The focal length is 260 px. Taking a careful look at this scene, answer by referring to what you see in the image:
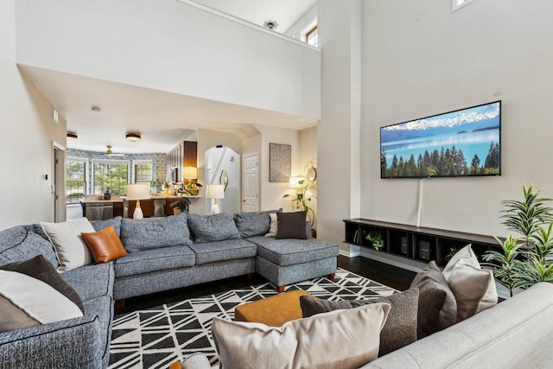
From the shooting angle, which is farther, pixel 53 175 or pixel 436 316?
pixel 53 175

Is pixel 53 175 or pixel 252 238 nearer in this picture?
pixel 252 238

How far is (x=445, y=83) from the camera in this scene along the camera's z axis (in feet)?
11.2

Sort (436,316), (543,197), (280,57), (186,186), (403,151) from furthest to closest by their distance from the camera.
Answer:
(186,186)
(280,57)
(403,151)
(543,197)
(436,316)

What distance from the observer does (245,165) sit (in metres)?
6.56

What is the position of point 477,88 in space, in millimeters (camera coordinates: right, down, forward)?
(2412, -1152, 3111)

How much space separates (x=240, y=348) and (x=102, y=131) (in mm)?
7598

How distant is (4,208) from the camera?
2527 mm

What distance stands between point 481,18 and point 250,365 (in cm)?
424

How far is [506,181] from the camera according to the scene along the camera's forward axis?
287cm

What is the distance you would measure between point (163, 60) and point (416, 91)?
359cm

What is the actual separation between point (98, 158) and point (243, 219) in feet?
32.3

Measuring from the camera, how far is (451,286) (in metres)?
1.20

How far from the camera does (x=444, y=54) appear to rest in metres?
3.42

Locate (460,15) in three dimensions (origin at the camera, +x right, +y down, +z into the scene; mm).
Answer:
(2314, -2134, 3266)

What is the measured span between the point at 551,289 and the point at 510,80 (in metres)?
2.75

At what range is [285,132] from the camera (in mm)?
6102

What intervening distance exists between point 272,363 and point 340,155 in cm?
421

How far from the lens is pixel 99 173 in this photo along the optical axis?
10688 mm

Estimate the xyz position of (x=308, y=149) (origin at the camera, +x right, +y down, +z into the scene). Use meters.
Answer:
(0.73, -0.80, 6.02)

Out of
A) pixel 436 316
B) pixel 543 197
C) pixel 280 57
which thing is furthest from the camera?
pixel 280 57

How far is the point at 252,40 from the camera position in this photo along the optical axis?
4.28 m

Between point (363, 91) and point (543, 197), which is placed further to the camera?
point (363, 91)
